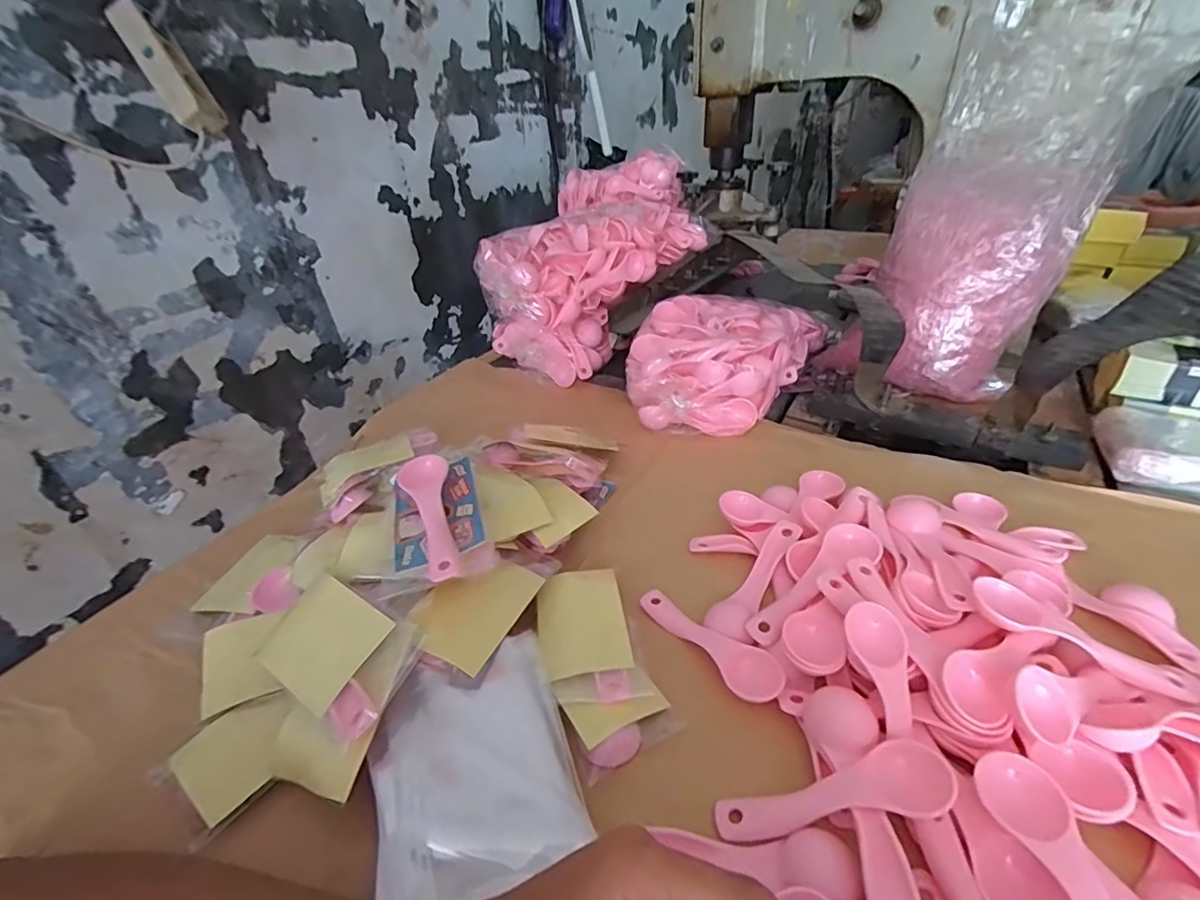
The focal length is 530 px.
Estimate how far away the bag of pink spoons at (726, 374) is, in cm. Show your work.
Edge pixels: (630, 344), (823, 344)
Physical size across the view: about 22.9 cm
Apparent size = 823 - 630 = 193 px
Depth = focal length * physical size / apparent size = 530 * 22.9 / 193 = 62.9 cm
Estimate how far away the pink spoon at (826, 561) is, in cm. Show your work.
Edge pixels: (747, 630), (872, 532)
Physical size across the view: about 10.6 cm
Apparent size = sqrt((872 - 747)^2 + (630 - 532)^2) = 159 px
Depth = focal length * physical size / apparent size = 530 * 10.6 / 159 = 35.3 cm
